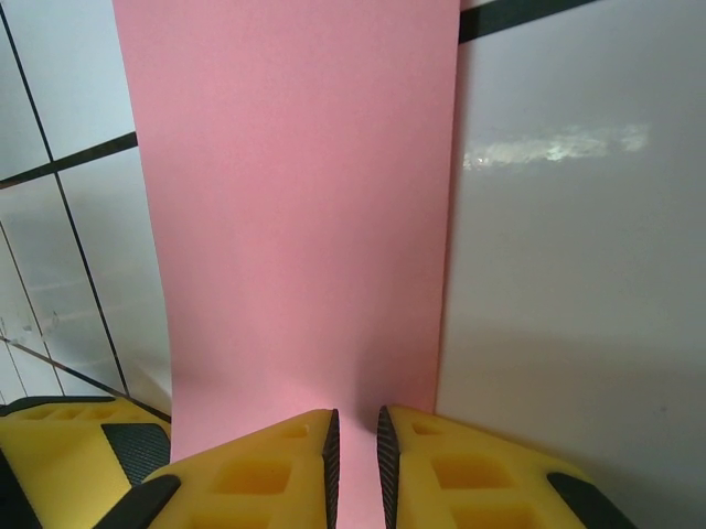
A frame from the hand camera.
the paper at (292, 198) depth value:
9.1 cm.
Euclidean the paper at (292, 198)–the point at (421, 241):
3.1 cm.
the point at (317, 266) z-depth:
9.2 cm.
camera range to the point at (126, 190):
13.4 cm.
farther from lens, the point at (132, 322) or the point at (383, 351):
The point at (132, 322).
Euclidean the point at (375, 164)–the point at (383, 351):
3.7 cm.
